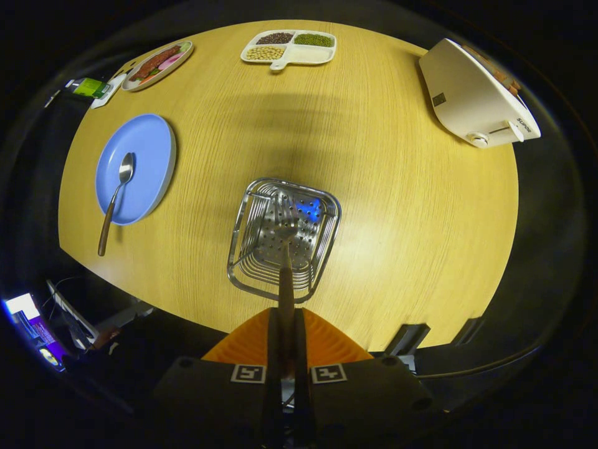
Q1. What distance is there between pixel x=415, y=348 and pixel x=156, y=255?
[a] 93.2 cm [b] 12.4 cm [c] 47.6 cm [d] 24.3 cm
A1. c

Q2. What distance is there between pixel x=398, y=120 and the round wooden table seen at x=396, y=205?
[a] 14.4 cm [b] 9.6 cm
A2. a

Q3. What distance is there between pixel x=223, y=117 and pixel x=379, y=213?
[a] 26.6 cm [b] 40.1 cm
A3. a

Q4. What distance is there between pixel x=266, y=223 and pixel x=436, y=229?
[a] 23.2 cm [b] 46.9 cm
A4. a

